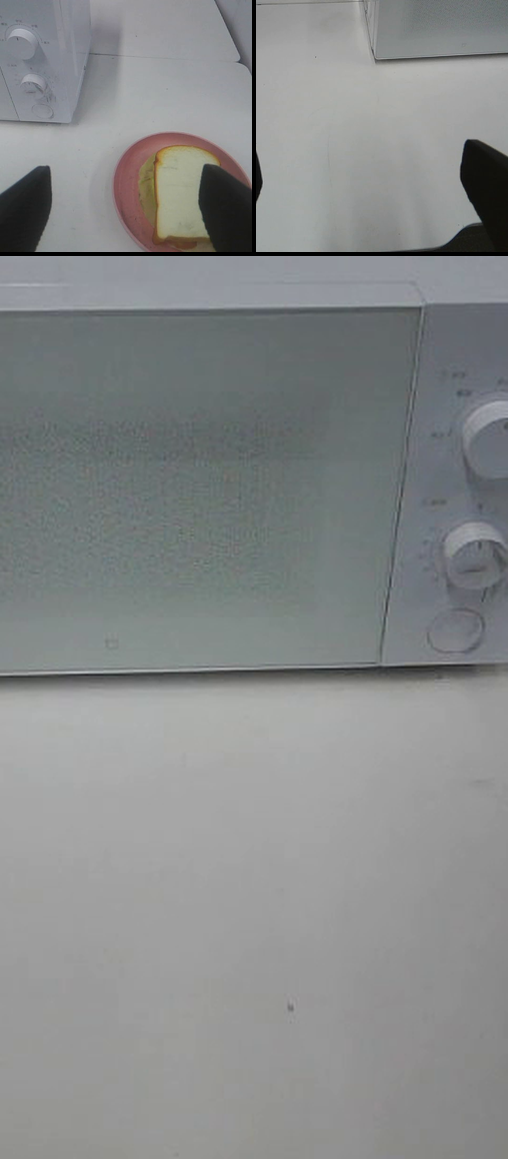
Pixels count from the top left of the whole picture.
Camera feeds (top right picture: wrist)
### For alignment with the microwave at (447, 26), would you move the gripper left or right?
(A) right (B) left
(A) right

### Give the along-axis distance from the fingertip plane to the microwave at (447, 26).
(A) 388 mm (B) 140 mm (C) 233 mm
(A) 388 mm

